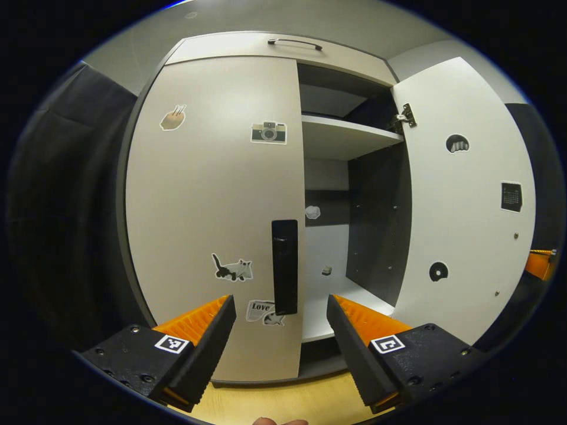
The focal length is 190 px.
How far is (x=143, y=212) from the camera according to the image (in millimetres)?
205

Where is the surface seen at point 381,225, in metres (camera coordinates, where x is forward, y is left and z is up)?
(0.419, -0.240, -0.034)

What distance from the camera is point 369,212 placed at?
1.513ft

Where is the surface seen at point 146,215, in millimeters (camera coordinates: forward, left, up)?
(206, 184, -3)

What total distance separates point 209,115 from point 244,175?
11.1 centimetres

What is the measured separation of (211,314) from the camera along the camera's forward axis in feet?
0.350

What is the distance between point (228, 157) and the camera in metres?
0.221

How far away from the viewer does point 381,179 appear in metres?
0.408

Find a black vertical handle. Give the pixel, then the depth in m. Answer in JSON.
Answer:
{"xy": [284, 265], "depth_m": 0.208}

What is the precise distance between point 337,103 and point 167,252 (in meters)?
0.568

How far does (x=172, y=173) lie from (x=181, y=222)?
0.073 metres

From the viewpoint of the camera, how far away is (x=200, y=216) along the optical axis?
0.724 ft

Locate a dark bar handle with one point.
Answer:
(295, 42)

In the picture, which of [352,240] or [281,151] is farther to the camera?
[352,240]

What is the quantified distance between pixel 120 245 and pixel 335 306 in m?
0.281

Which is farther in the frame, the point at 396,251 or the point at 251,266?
the point at 396,251

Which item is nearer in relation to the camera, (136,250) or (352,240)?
(136,250)

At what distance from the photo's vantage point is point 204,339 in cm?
7.4

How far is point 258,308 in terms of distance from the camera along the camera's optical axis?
24.4 cm
